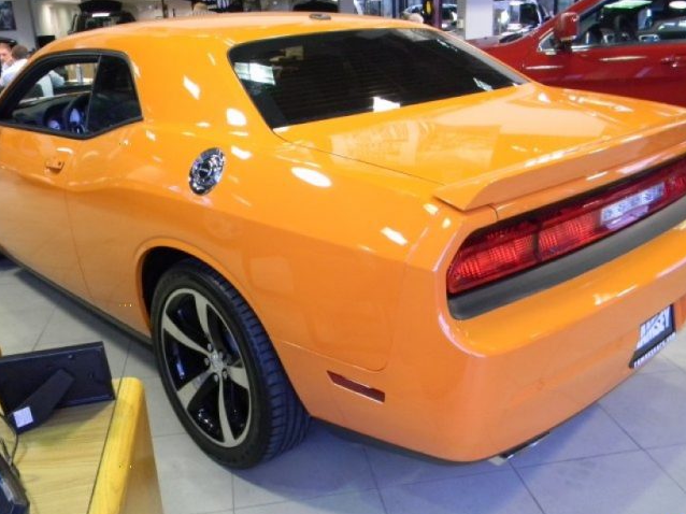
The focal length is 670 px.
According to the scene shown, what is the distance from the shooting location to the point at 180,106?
2071mm

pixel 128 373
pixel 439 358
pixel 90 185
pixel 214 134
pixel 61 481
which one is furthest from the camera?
pixel 128 373

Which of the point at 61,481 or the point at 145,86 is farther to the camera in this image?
the point at 145,86

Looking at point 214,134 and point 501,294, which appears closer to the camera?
point 501,294

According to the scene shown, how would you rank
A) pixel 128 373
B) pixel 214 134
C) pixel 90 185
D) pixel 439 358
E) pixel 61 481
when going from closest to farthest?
1. pixel 61 481
2. pixel 439 358
3. pixel 214 134
4. pixel 90 185
5. pixel 128 373

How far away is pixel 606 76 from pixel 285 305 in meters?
3.19

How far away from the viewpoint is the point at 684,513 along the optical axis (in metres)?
1.89

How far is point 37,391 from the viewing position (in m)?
1.15

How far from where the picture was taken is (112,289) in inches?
95.1

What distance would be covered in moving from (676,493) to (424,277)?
1.20 meters

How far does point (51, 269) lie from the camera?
9.31ft

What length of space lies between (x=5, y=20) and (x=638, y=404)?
109ft

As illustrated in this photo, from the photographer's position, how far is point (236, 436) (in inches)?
80.4

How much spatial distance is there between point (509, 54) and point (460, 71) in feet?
6.96

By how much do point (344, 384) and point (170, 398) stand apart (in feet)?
3.03

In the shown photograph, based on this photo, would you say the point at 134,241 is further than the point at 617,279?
Yes

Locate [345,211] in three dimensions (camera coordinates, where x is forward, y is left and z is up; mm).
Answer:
(1508, -6, 103)

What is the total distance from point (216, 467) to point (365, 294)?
102 cm

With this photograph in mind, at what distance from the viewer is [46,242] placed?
9.04ft

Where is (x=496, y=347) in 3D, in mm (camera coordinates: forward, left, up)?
(1382, -316, -187)

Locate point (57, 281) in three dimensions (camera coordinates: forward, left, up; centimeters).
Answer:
(286, 123, -10)

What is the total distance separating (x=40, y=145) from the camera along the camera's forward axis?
2627mm

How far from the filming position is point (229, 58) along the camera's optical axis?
209 centimetres
